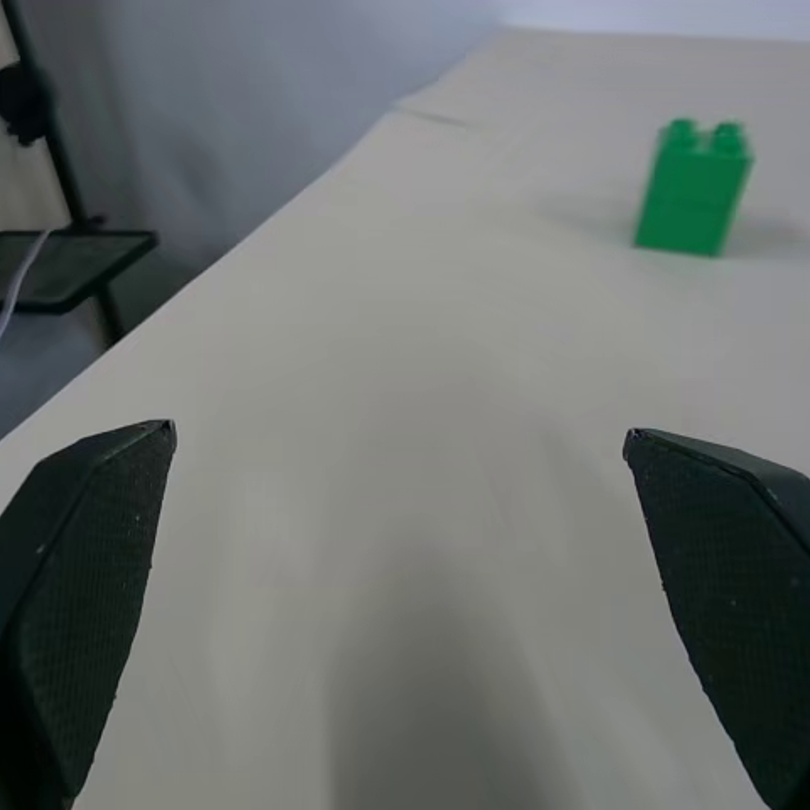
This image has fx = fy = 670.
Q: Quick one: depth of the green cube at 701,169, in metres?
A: 0.242
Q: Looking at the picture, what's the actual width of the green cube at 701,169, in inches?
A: 1.3
